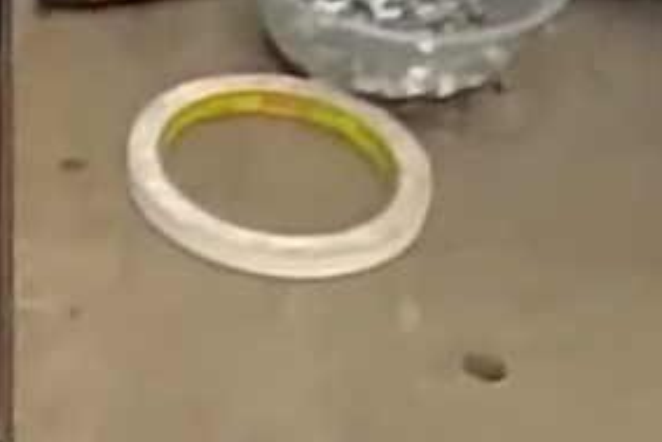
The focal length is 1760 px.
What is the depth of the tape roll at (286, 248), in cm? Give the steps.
Endpoints: (125, 147), (432, 199)
True span ~ 10.2 cm
Apparent span = sqrt((432 - 125)**2 + (199 - 147)**2) = 311 px
Distance = focal length * true span / apparent span = 1760 * 10.2 / 311 = 57.7 cm
